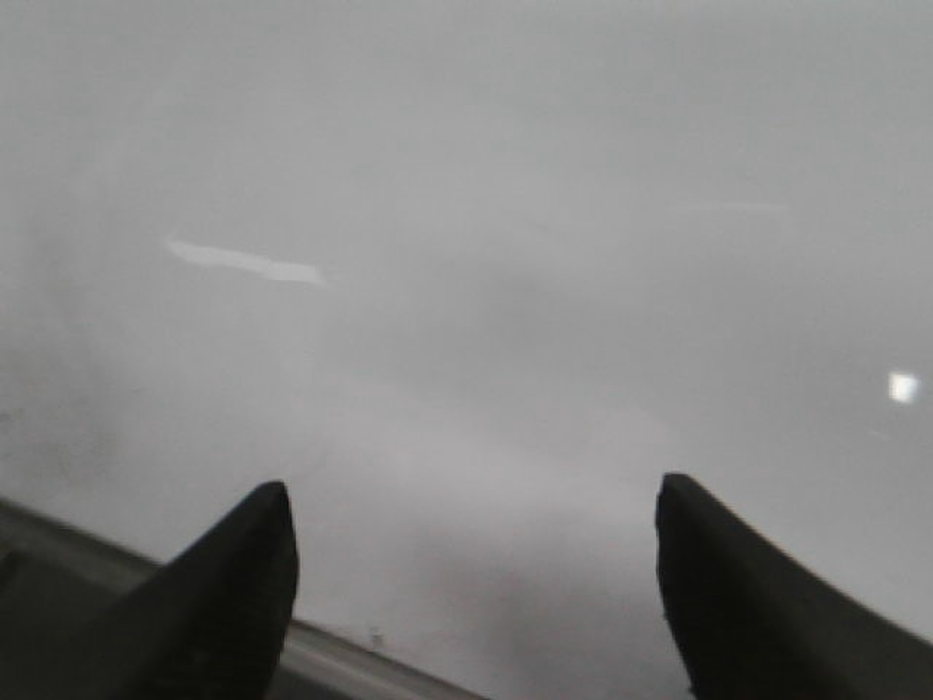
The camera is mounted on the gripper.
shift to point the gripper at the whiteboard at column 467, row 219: Left by 0 mm and up by 25 mm.
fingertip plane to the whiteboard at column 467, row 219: 128 mm.
